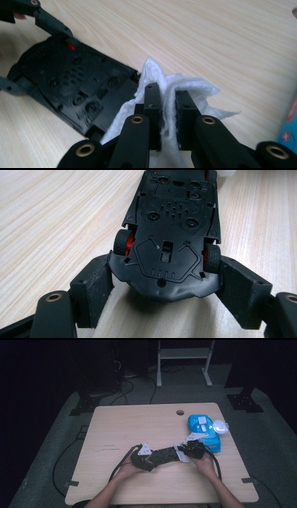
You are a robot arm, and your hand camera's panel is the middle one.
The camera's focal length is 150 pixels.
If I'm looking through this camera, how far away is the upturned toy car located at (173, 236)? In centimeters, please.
~8.8 centimeters.
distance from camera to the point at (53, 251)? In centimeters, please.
~14.3 centimeters.
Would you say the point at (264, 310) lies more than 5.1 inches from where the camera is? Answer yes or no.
No.
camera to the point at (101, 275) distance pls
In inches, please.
~3.1 inches.
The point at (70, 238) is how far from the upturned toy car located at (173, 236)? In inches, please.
~4.3 inches.
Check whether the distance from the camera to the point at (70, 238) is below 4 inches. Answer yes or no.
No.
